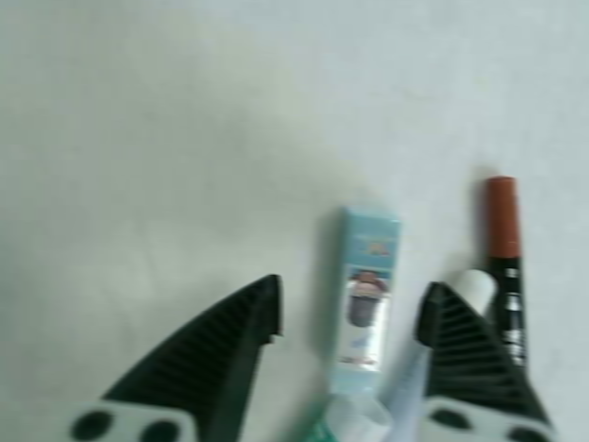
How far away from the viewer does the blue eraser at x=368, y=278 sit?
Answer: 15.3 cm
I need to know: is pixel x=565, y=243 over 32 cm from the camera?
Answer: no
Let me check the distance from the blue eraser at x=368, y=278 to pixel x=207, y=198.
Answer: 6.5 cm
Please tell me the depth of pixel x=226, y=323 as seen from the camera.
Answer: 11.0 cm
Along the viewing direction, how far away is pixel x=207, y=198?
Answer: 15.5 cm
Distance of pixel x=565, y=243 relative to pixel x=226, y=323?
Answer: 13.0 cm
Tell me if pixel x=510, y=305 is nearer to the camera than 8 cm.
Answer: no
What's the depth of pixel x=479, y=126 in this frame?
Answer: 15.2 cm
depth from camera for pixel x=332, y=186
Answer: 15.5 cm
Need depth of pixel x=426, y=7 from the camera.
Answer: 14.6 cm
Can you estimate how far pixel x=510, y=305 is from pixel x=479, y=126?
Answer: 6.7 cm
